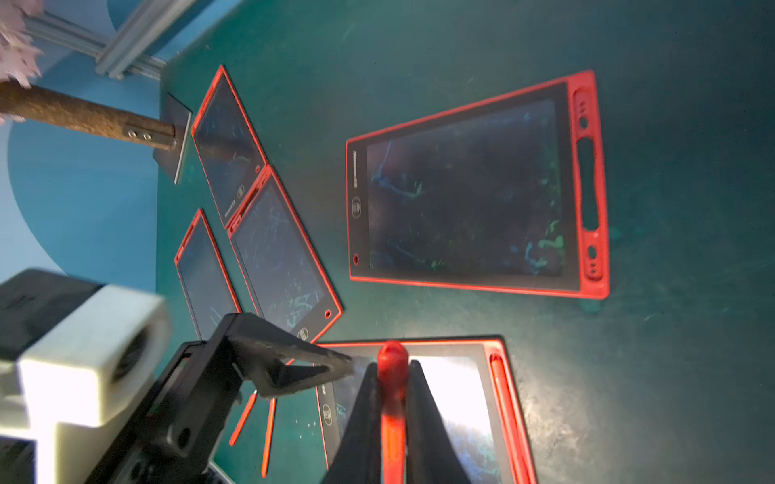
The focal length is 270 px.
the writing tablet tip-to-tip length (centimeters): 22.5
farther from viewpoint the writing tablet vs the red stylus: writing tablet
